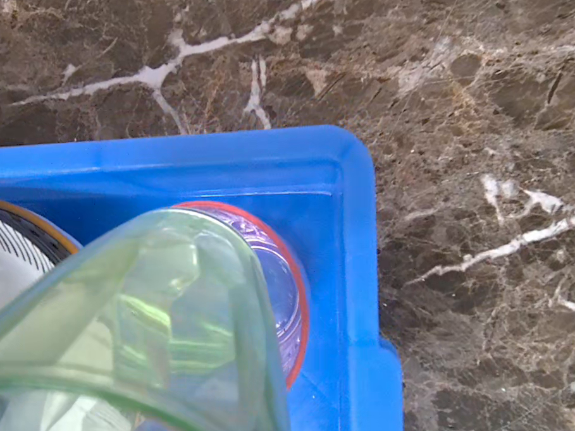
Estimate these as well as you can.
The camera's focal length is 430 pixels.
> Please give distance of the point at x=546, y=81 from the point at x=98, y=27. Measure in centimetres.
27.3 centimetres
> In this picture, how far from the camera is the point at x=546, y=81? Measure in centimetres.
23.8 centimetres
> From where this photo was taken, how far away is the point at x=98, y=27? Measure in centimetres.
27.6 centimetres
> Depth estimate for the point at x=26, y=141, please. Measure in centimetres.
28.2 centimetres
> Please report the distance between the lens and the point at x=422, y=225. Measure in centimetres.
24.6 centimetres
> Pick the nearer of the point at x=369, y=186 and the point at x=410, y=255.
The point at x=369, y=186
